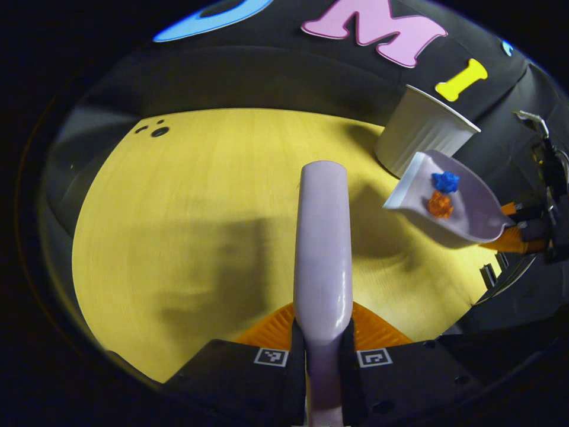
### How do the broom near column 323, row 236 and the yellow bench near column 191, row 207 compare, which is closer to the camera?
The broom

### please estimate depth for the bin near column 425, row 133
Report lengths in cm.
Approximately 27.7 centimetres

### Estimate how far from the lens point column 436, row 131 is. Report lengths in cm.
Approximately 25.4 centimetres

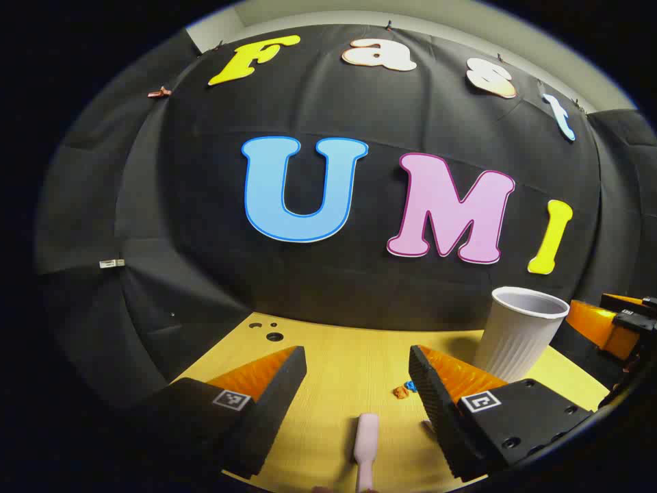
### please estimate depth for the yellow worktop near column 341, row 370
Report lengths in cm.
Approximately 46.5 centimetres

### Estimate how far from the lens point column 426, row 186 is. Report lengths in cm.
Approximately 48.8 centimetres

